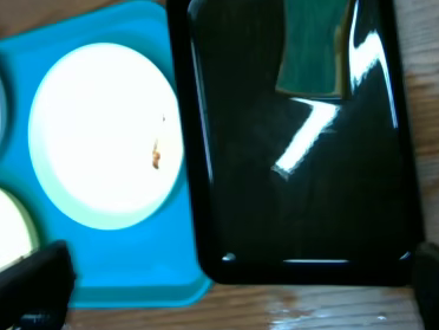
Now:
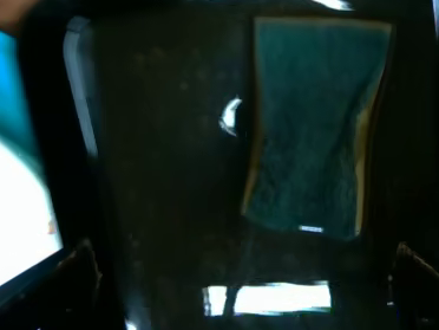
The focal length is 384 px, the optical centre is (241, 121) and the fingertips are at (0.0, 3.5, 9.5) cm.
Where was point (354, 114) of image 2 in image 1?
[333, 27]
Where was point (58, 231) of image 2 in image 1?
[178, 106]
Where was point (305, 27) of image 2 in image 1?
out of view
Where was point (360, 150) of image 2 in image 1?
[337, 47]
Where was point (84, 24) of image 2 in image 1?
out of view
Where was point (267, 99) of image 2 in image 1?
[289, 23]
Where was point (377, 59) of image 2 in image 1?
[344, 0]
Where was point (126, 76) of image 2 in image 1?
[219, 25]
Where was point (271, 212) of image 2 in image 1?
[290, 81]
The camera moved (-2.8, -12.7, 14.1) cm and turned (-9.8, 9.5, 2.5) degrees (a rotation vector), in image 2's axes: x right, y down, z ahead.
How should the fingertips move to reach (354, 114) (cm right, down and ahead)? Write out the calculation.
In image 1: (333, 27)
Lens distortion: small
Corrected for the turn = (333, 27) rotated by (9.8, -9.5, -2.5) degrees = (265, -46)
Disparity in y = -46 - 114 = -160 px
Pixels from centre = -46 - 121 = -167 px
Depth = (focal length · move down - pixels from centre · move ahead) / disparity = (384 · (-12.7) - (-167) · 14.1) / (-160) = (-4876.8 - (-2354.7)) / (-160) = -2522.1 / (-160) = 15.8 cm
Right of the camera = (x - centre x) · depth / focal length = (354 - 241) · 15.8 / 384 = 4.6 cm
Down from the camera = (y - centre y) · depth / focal length = (114 - 121) · 15.8 / 384 = -0.3 cm
From the fingertips = (right, down, depth) - fingertips = (4.6, -0.3, 15.8) - (0.0, 3.5, 9.5) = (4.6, -3.8, 6.3) cm
Between the fingers? no
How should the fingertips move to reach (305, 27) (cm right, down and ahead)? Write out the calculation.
In image 1: out of view, so can't triangulate
Estimated depth ≈ 14.9 cm
Right of the camera = (x - centre x) · depth / focal length = (305 - 241) · 14.9 / 384 = 2.5 cm
Down from the camera = (y - centre y) · depth / focal length = (27 - 121) · 14.9 / 384 = -3.6 cm
From the fingertips = (right, down, depth) - fingertips = (2.5, -3.6, 14.9) - (0.0, 3.5, 9.5) = (2.5, -7.1, 5.4) cm
Between the fingers? no
